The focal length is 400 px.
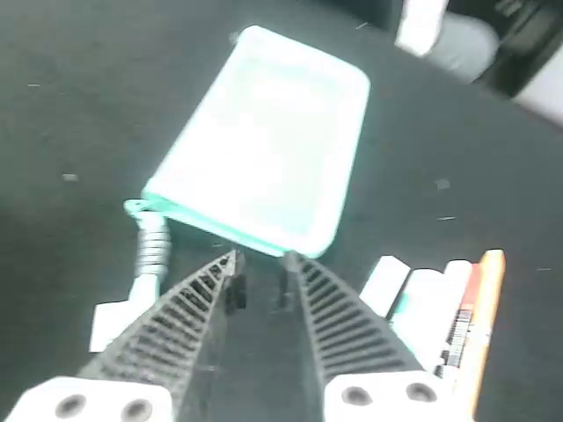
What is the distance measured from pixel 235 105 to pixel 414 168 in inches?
6.34

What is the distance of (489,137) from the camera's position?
14.68 inches

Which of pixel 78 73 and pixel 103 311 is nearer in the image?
pixel 103 311

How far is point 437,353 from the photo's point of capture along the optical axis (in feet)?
0.824

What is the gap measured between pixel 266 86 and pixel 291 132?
57mm

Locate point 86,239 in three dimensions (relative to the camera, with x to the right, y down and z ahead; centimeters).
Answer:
(-12.1, 2.2, 25.6)

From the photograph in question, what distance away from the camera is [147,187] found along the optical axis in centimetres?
28.3

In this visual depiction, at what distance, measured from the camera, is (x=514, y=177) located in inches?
13.71

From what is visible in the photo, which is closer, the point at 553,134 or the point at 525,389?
the point at 525,389

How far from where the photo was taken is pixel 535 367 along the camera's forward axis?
0.842 feet

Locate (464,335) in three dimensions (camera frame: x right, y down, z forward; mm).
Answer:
(123, 85, 261)

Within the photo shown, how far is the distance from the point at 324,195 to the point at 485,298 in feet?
0.432

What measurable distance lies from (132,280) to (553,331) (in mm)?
281

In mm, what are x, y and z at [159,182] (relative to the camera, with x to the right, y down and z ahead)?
(-81, -16, 278)

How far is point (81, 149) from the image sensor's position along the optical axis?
29.3cm

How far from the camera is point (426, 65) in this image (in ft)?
1.393

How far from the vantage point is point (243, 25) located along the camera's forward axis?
1.366ft

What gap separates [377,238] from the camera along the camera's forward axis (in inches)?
11.50

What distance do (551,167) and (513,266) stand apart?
4.99 inches

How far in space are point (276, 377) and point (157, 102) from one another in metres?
0.234
